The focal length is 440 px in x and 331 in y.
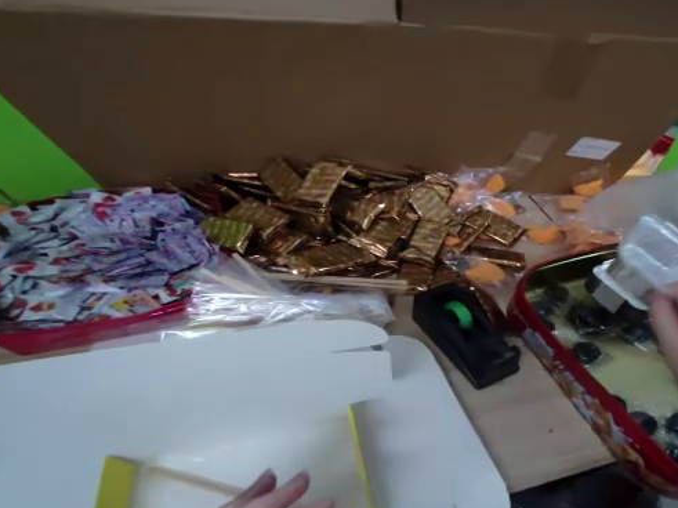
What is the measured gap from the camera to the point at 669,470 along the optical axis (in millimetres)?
303

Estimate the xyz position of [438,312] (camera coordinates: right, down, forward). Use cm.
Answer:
(11.8, 9.1, 48.3)

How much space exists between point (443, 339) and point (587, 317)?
0.198 m

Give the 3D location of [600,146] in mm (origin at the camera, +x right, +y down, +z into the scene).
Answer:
(397, -217, 597)

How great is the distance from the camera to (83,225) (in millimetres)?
651

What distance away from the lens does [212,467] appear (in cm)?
44.2

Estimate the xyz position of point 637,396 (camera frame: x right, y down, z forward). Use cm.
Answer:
(33.7, 21.7, 41.6)

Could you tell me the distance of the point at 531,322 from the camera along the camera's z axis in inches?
18.09

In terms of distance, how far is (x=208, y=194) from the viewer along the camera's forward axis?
2.262 ft

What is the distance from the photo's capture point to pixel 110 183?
2.497 feet

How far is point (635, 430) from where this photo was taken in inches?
13.04

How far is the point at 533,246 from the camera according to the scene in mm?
602

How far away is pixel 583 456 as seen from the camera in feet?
1.221
